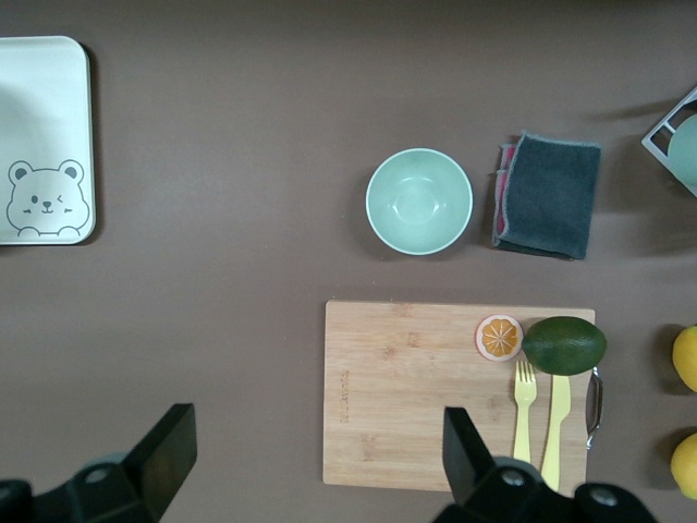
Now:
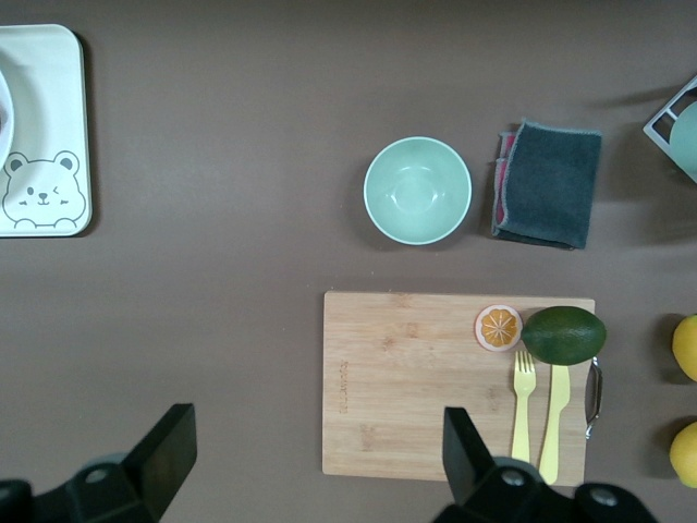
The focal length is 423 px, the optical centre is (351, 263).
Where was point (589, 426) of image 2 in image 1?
[590, 437]
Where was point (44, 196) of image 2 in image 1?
[48, 204]
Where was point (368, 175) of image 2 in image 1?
[370, 186]
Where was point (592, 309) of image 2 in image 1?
[593, 320]
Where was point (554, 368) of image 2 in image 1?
[555, 378]
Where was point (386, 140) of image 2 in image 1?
[387, 150]
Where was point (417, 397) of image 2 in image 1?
[418, 406]
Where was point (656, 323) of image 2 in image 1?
[656, 333]
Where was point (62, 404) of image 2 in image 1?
[62, 412]
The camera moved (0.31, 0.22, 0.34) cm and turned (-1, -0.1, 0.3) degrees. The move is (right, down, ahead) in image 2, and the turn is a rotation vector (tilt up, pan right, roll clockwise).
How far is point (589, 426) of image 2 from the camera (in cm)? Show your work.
Match in image 1: (590, 437)
Lens distortion: small
Without the rotation = (590, 437) rotated by (1, 0.1, -0.3) degrees = (590, 427)
Disparity in x = 590 - 589 = 1 px, too small to triangulate
Depth by eye: about 51.9 cm
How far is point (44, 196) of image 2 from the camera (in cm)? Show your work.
Match in image 1: (48, 204)
Lens distortion: small
Without the rotation = (48, 204) rotated by (1, 0.1, -0.3) degrees = (48, 198)
Disparity in x = 48 - 44 = 4 px, too small to triangulate
Depth by eye: about 55.2 cm
